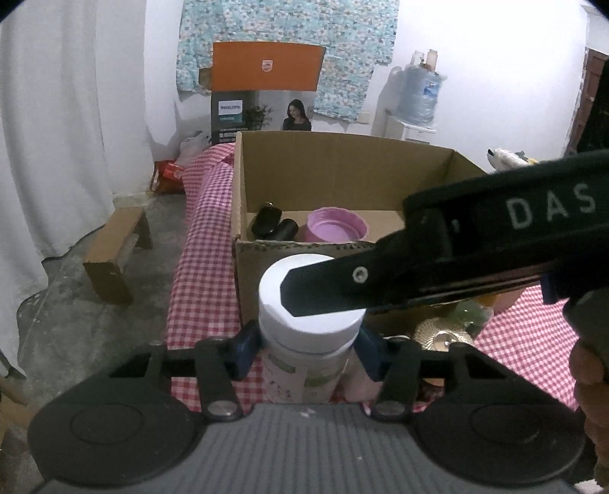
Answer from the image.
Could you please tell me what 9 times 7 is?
63
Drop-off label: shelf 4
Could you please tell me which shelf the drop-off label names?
Shelf 4
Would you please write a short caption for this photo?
A black gripper reaches around a white-capped container in a room with pale walls.
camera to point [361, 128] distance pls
roughly 1.79 m
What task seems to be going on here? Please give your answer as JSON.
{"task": "using a gripper to handle a white-capped container beside an open box"}
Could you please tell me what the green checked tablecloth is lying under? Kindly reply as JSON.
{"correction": "The checked tablecloth is red and white, not green.", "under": "an open cardboard box, among other things"}
